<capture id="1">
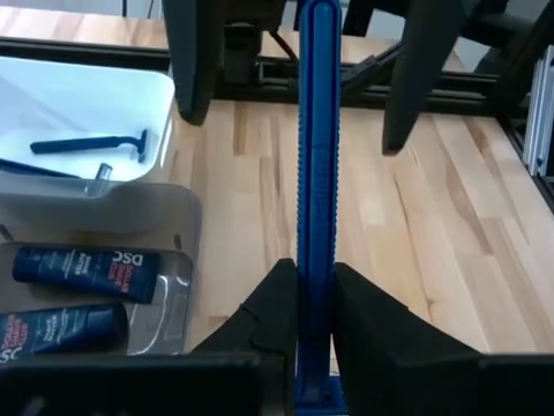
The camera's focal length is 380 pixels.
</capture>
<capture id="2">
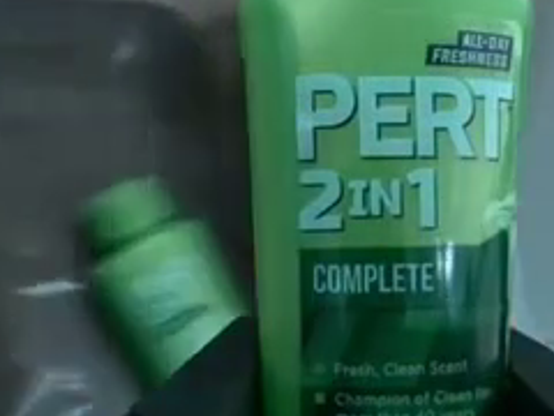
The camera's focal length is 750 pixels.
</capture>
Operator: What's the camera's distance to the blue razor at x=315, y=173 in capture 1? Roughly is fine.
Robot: 0.09m.
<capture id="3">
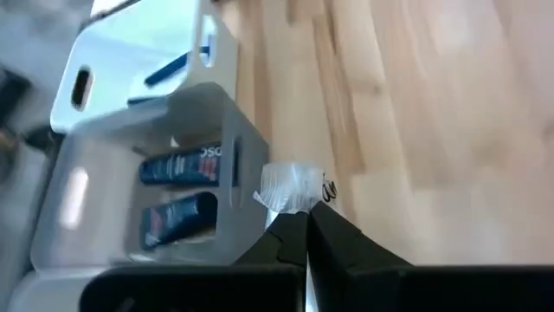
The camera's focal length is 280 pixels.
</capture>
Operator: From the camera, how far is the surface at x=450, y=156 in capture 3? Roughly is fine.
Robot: 0.20m.
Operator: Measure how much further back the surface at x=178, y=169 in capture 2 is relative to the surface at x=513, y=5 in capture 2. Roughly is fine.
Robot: 0.20m.
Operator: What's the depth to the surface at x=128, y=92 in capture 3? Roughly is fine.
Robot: 0.39m.
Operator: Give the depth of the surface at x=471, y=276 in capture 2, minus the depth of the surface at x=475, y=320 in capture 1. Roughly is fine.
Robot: -0.25m.
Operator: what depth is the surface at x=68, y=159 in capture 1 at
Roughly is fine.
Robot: 0.38m.
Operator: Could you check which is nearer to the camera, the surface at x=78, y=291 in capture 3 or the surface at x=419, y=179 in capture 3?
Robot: The surface at x=419, y=179 in capture 3.
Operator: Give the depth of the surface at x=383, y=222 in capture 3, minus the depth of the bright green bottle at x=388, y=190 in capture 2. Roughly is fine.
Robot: 0.13m.
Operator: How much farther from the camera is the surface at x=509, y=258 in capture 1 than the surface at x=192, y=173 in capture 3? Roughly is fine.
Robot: 0.10m.
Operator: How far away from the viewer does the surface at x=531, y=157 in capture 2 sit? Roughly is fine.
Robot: 0.33m.
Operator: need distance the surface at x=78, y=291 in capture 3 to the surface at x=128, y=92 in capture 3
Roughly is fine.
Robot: 0.26m.
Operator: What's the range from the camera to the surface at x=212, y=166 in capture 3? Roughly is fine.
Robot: 0.27m.
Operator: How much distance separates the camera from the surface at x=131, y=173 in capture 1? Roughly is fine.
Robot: 0.38m.
